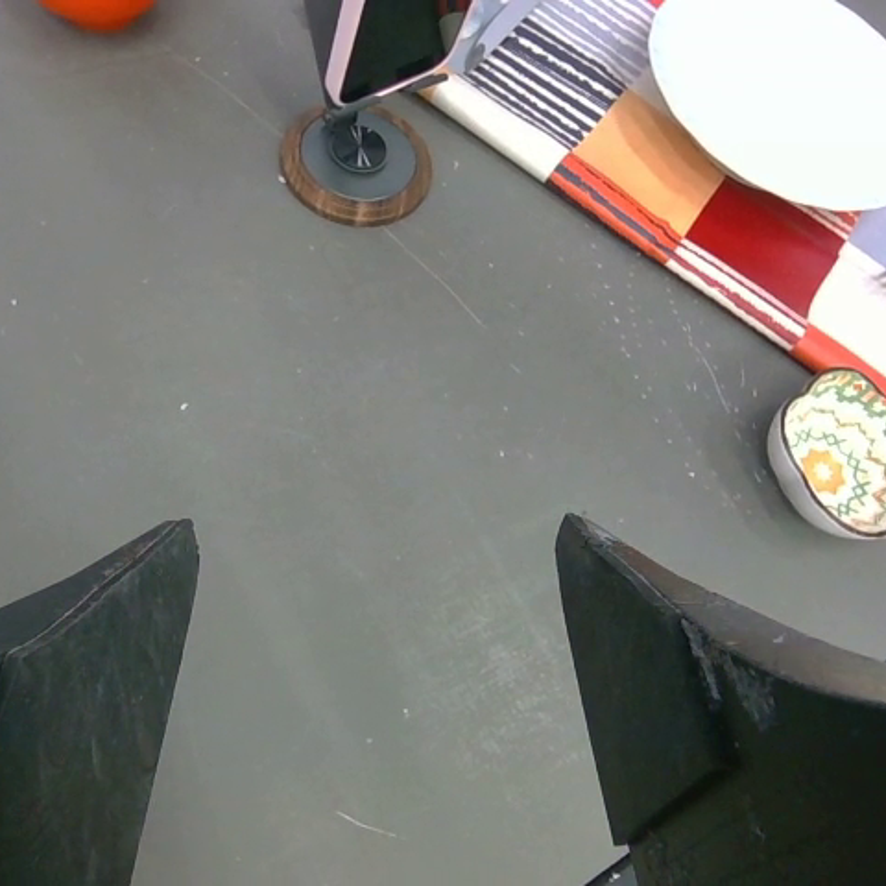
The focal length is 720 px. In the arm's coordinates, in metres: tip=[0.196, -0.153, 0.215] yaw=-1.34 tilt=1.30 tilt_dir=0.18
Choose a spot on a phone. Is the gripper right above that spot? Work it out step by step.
Phone: at (379, 47)
Going straight down, the gripper lands at: (304, 664)
Error right in the picture ≈ 0.018 m
Error up in the picture ≈ 0.288 m
Picture right, in the arm's axes = (cos(yaw), sin(yaw)) = (cos(-1.34), sin(-1.34)) = (0.229, -0.973)
Picture up, in the arm's axes = (-sin(yaw), cos(yaw)) = (0.973, 0.229)
Move = error right × picture right + error up × picture up = 0.018 × (0.229, -0.973) + 0.288 × (0.973, 0.229) = (0.284, 0.048) m
Goal = tip + move = (0.196, -0.153) + (0.284, 0.048) = (0.480, -0.105) m
Distance to move = √(0.284² + 0.048²) = 0.288 m
Lined up (within 0.02 m)? 0.288 ≥ 0.02, so no
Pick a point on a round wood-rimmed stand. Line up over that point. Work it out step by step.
Round wood-rimmed stand: at (357, 167)
Going straight down, the gripper lands at: (304, 664)
Error right in the picture ≈ 0.018 m
Error up in the picture ≈ 0.286 m
Picture right, in the arm's axes = (cos(yaw), sin(yaw)) = (cos(-1.34), sin(-1.34)) = (0.229, -0.973)
Picture up, in the arm's axes = (-sin(yaw), cos(yaw)) = (0.973, 0.229)
Move = error right × picture right + error up × picture up = 0.018 × (0.229, -0.973) + 0.286 × (0.973, 0.229) = (0.282, 0.048) m
Goal = tip + move = (0.196, -0.153) + (0.282, 0.048) = (0.478, -0.105) m
Distance to move = √(0.282² + 0.048²) = 0.286 m
Lined up already (within 0.02 m)? 0.286 ≥ 0.02, so no
